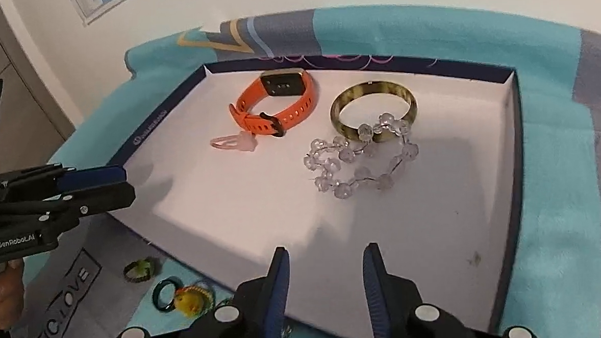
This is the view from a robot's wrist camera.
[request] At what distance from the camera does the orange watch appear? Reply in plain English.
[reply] Maybe 25.5 centimetres.
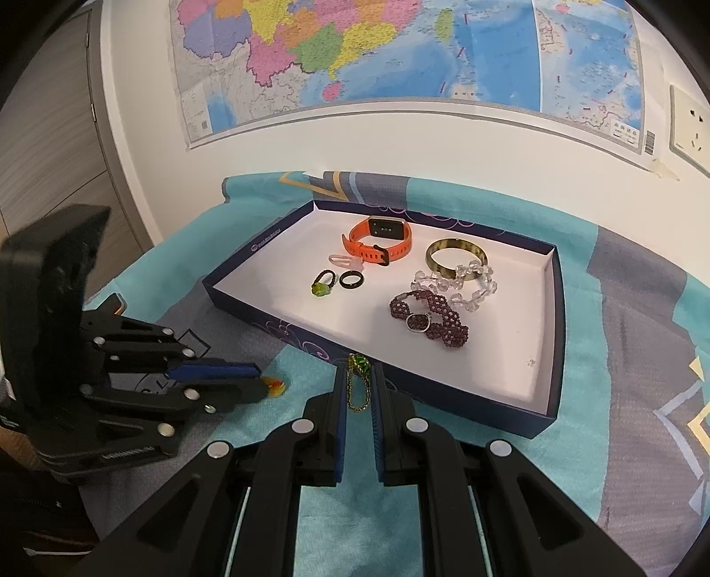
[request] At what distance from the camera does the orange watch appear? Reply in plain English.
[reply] Maybe 28.4 centimetres.
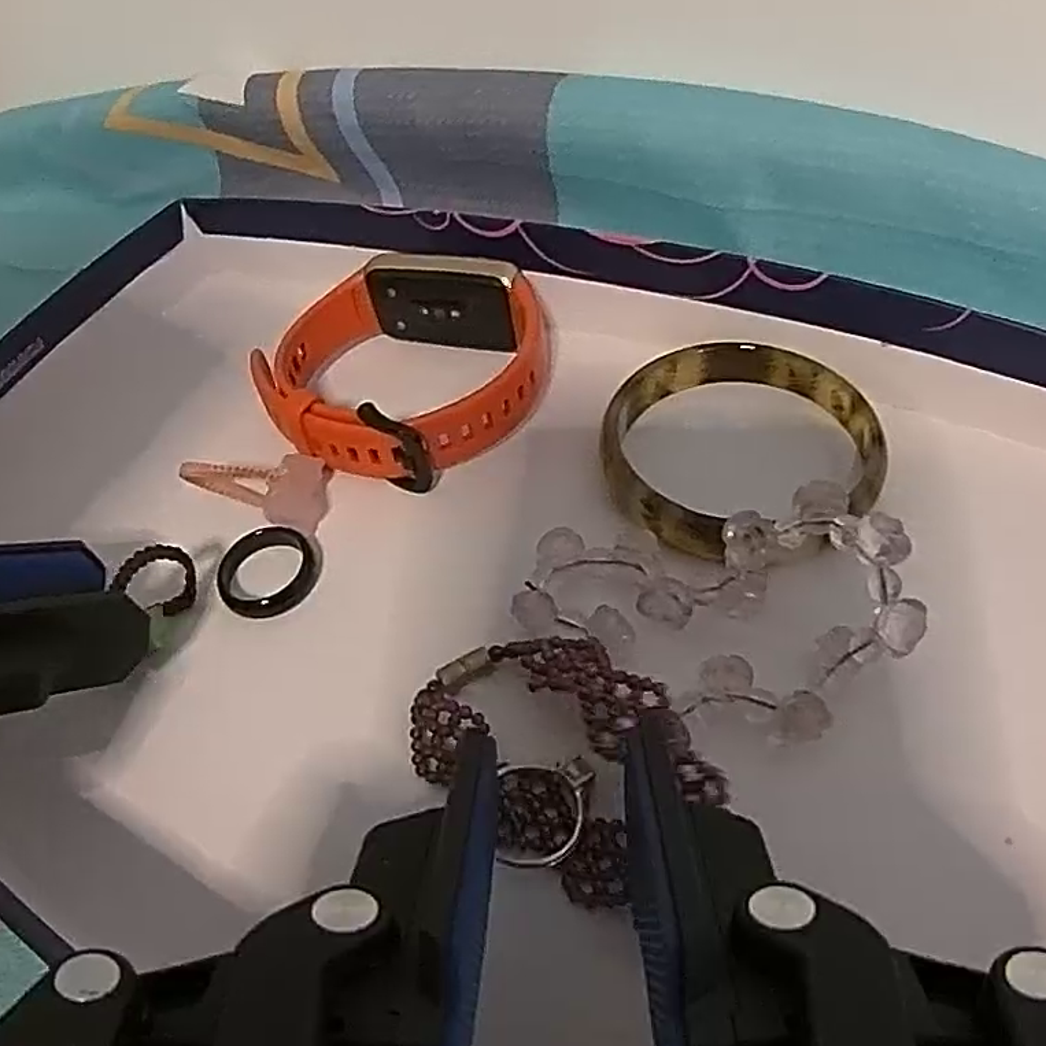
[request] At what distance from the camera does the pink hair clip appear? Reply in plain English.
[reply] Maybe 18.1 centimetres.
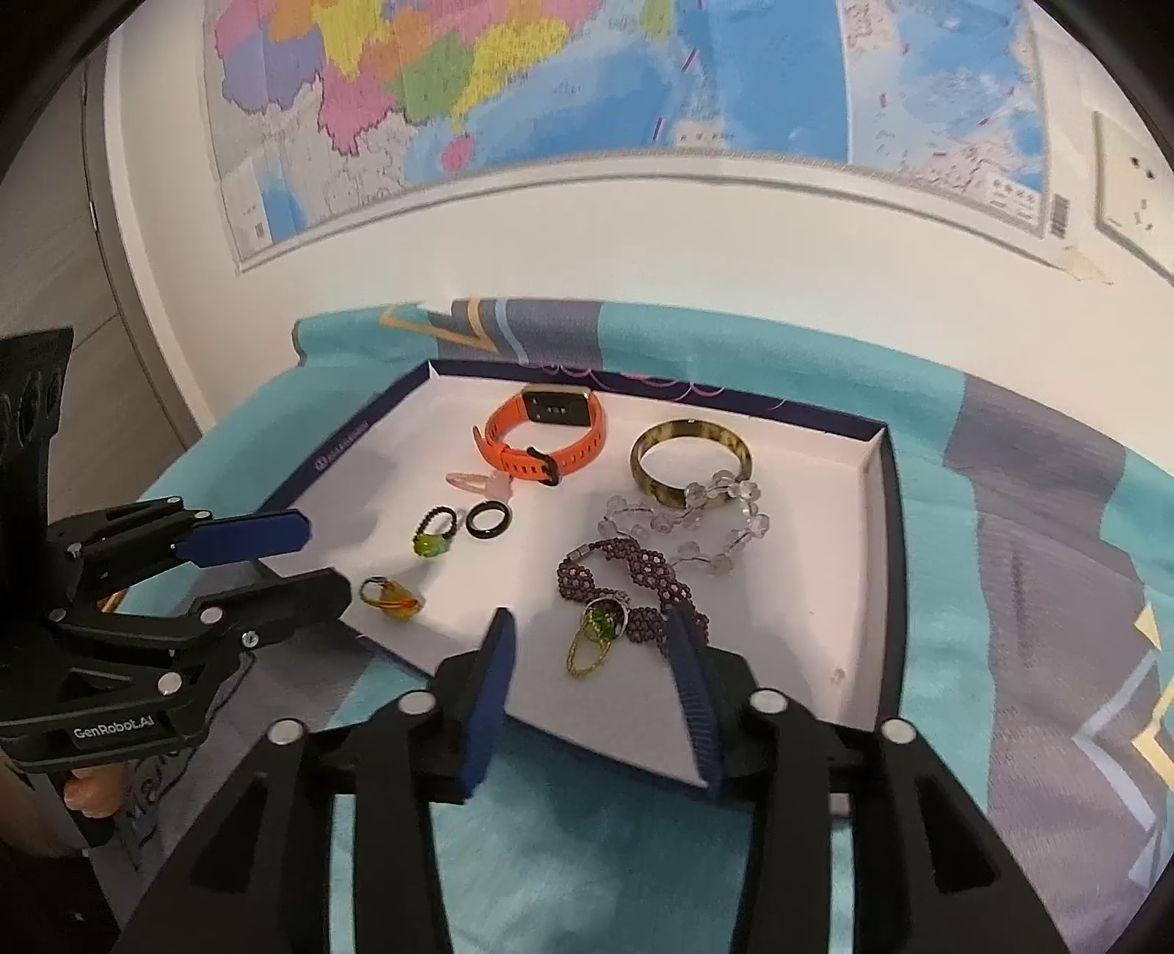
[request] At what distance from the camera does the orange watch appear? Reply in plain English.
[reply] Maybe 25.5 centimetres.
